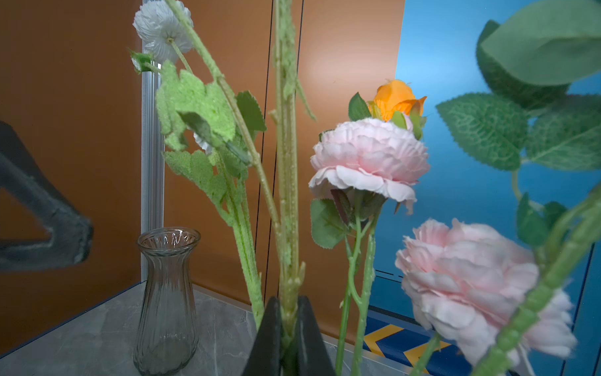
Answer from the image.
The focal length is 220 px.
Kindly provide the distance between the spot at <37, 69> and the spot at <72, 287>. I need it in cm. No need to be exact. Roughly 44 centimeters.
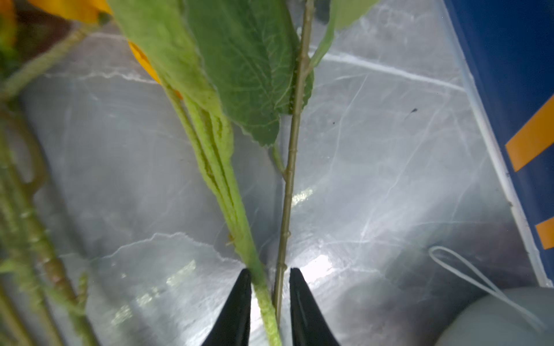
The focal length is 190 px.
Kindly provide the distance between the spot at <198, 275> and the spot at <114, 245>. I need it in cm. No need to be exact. Roughly 4 centimeters.
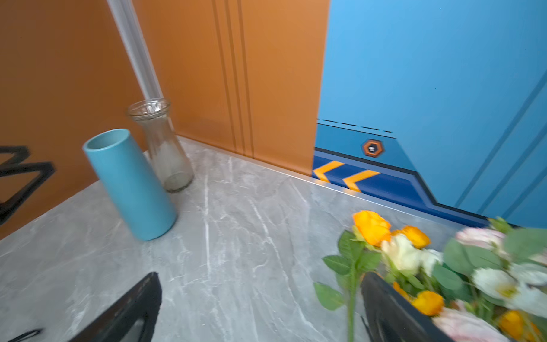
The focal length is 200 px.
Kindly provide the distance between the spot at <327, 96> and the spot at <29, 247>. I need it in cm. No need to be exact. Roughly 74 centimeters.
